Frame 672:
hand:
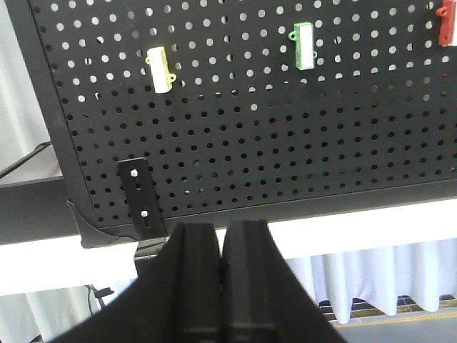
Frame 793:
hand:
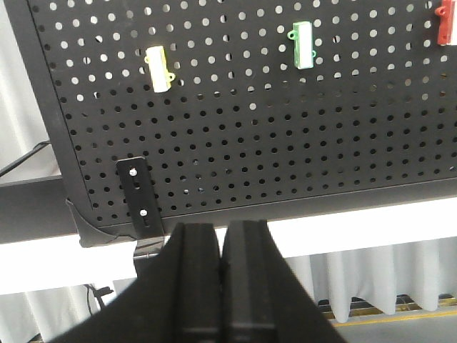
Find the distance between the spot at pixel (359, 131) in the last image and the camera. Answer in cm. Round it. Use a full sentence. From the lens, the spot at pixel (359, 131) in the last image is about 34 centimeters away.
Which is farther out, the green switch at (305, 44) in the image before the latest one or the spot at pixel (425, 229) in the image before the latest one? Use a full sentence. Of the green switch at (305, 44) in the image before the latest one and the spot at pixel (425, 229) in the image before the latest one, the more distant from the viewpoint is the spot at pixel (425, 229) in the image before the latest one.
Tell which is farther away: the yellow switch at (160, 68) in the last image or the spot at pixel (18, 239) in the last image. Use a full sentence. Between the yellow switch at (160, 68) in the last image and the spot at pixel (18, 239) in the last image, the more distant from the lens is the spot at pixel (18, 239) in the last image.
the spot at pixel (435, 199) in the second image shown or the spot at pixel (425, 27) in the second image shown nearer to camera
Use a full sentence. Of the two, the spot at pixel (435, 199) in the second image shown and the spot at pixel (425, 27) in the second image shown, the one nearest the camera is the spot at pixel (425, 27) in the second image shown.
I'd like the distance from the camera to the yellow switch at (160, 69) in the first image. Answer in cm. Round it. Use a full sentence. The depth of the yellow switch at (160, 69) in the first image is 31 centimeters.
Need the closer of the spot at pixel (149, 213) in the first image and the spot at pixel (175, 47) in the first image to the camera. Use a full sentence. Weighing the spot at pixel (149, 213) in the first image against the spot at pixel (175, 47) in the first image for camera distance, the nearer is the spot at pixel (175, 47) in the first image.
